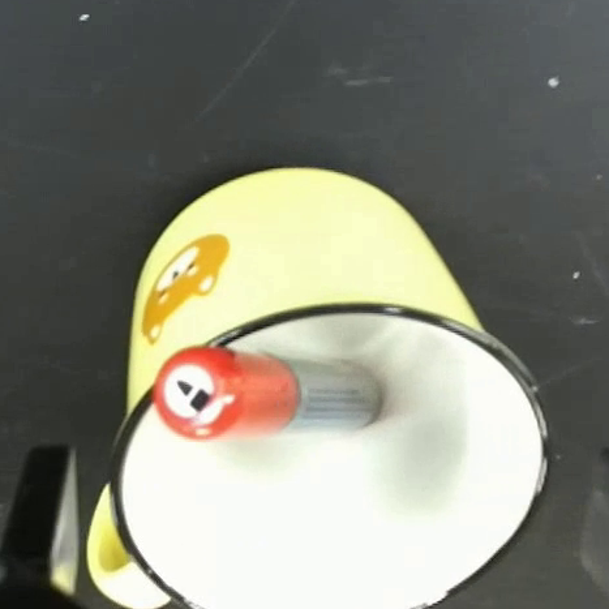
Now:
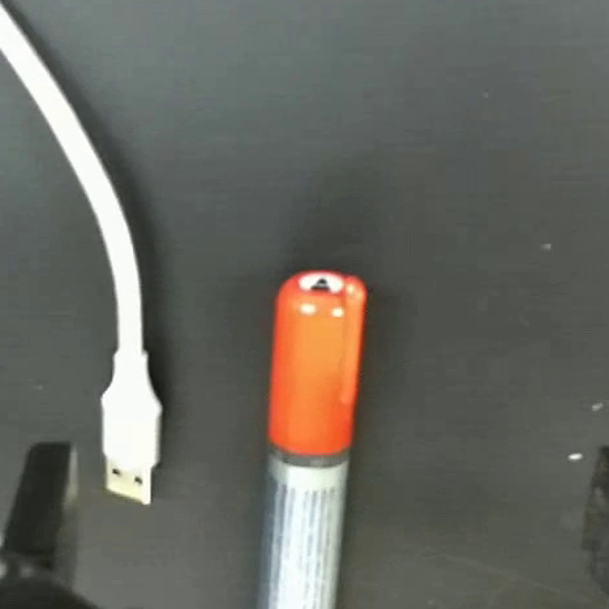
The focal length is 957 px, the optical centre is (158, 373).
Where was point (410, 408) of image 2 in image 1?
out of view
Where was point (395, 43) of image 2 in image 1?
out of view
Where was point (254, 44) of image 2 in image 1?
out of view
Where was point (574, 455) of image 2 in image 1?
[83, 14]
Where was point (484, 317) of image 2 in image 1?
out of view
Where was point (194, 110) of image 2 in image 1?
out of view
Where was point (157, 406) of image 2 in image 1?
out of view
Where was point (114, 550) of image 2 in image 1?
out of view
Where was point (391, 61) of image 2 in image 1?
out of view
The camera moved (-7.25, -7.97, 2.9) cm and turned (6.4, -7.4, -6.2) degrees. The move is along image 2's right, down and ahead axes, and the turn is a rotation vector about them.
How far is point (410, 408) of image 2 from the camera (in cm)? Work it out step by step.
Same point in image 1: out of view, so can't triangulate
Depth ≈ 21.5 cm
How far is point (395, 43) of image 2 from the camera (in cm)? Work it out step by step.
Same point in image 1: out of view, so can't triangulate
Depth ≈ 17.9 cm
